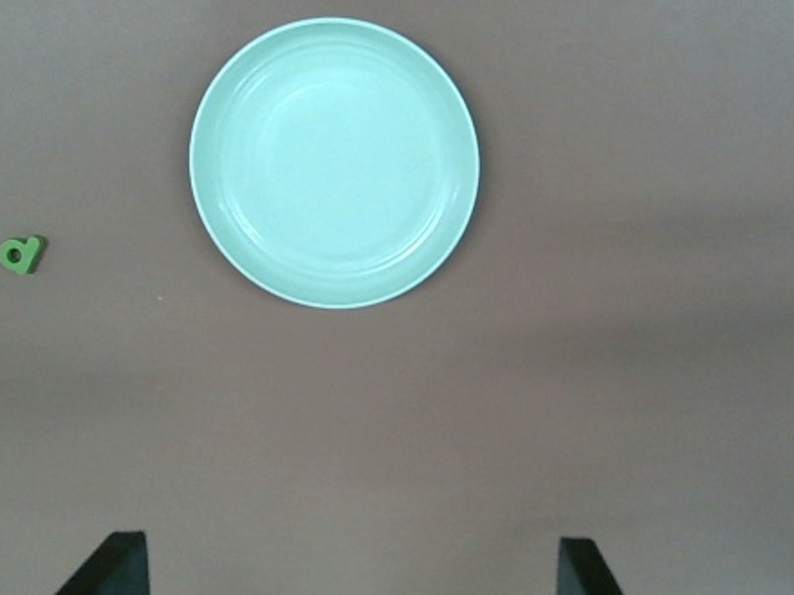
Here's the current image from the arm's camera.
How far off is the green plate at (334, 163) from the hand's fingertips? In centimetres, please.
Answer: 37.1
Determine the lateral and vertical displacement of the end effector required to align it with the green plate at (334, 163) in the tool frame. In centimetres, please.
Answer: left by 3.6, up by 11.7
